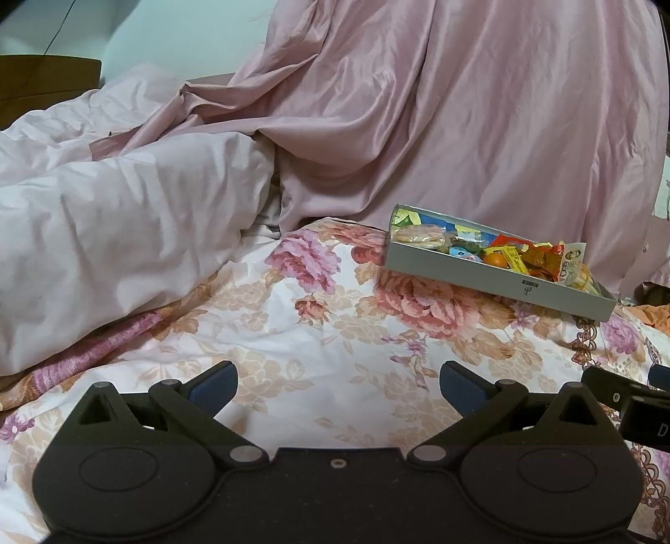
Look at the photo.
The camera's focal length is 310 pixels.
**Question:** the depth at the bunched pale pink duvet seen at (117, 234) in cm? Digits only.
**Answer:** 21.2

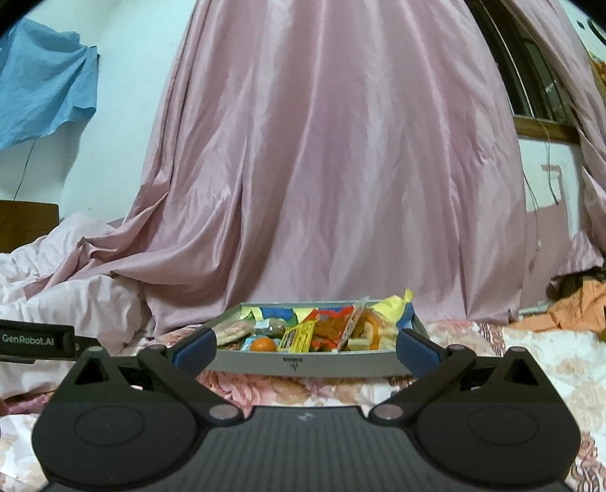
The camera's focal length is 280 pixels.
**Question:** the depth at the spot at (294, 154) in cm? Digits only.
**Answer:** 73.0

